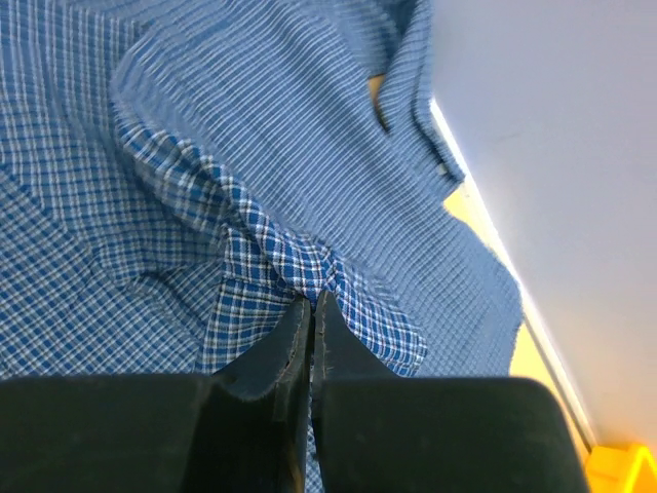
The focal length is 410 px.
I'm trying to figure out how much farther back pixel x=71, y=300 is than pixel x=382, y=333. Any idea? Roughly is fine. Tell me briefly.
0.07 metres more distance.
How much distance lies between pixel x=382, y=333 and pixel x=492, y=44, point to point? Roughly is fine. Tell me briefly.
Close to 0.36 metres.
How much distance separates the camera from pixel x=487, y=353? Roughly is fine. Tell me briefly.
Pixel x=487, y=353 sits about 0.47 metres away.
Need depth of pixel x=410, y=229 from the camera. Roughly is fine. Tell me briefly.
Depth: 0.43 metres.
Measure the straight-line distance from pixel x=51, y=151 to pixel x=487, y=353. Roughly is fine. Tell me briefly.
Approximately 0.46 metres.
